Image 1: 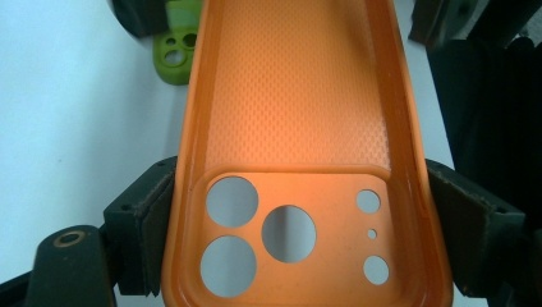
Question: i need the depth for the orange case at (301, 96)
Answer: Roughly 92 millimetres

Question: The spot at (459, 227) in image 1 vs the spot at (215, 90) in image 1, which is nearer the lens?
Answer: The spot at (459, 227) in image 1

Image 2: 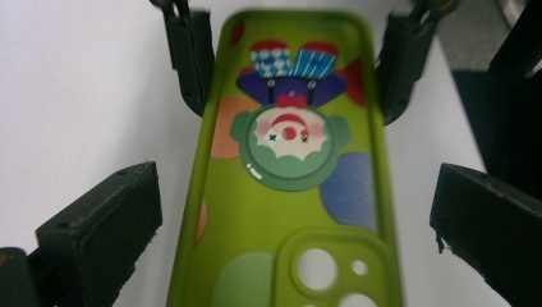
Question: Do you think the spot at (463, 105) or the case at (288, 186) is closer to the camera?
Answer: The case at (288, 186)

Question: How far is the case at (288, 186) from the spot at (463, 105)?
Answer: Roughly 327 millimetres

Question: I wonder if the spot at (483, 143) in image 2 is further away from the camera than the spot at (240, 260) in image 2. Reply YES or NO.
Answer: YES

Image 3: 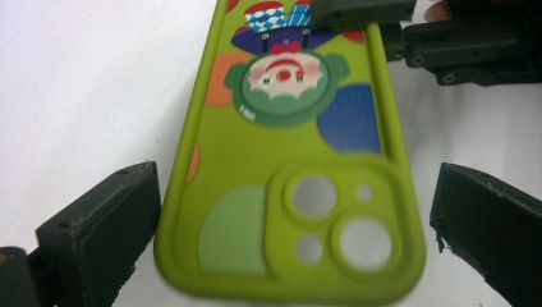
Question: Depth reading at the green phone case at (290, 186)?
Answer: Roughly 96 millimetres

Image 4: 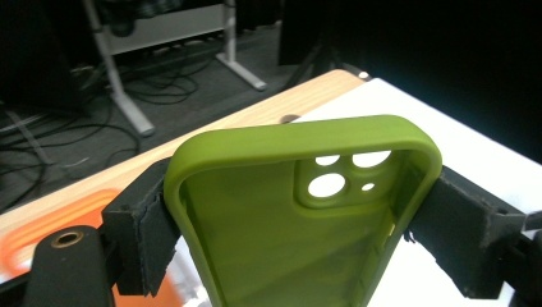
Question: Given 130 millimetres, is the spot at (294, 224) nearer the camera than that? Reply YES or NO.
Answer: YES

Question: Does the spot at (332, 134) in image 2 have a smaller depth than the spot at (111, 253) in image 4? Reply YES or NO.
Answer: NO

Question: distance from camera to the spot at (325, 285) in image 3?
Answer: Roughly 82 millimetres

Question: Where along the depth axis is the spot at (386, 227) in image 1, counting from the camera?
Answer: Roughly 74 millimetres

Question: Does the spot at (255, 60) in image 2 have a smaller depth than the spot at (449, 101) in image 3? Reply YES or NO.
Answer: YES

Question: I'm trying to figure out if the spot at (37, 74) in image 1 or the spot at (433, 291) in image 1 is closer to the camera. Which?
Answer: The spot at (433, 291) in image 1

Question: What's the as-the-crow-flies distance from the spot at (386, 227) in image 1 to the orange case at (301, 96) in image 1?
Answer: Roughly 48 millimetres

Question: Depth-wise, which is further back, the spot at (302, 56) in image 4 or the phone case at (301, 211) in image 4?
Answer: The spot at (302, 56) in image 4

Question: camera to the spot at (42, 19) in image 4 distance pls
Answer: Roughly 980 millimetres

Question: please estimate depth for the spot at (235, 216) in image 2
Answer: Roughly 93 millimetres

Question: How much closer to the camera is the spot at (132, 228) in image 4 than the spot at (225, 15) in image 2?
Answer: 202 millimetres

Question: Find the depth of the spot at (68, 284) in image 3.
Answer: Roughly 55 millimetres

